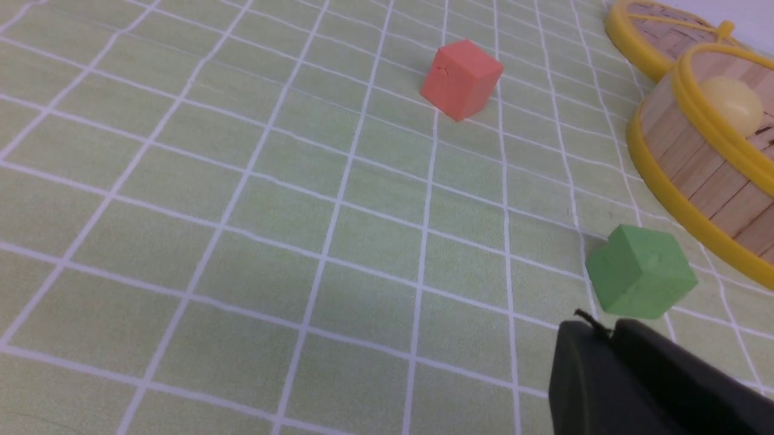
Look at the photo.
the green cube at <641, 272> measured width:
2 in
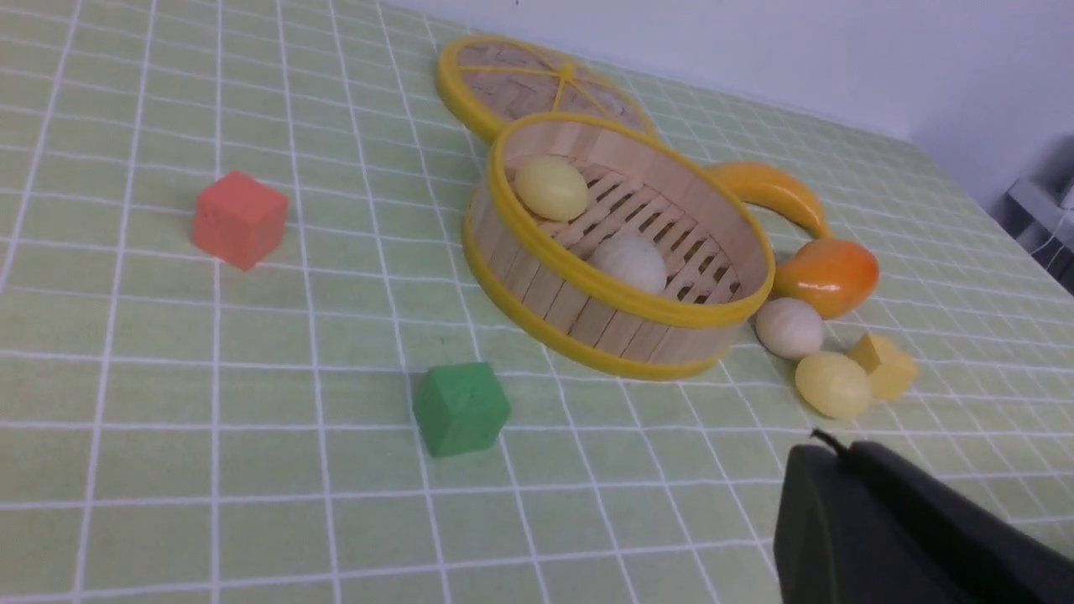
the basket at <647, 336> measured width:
8 in
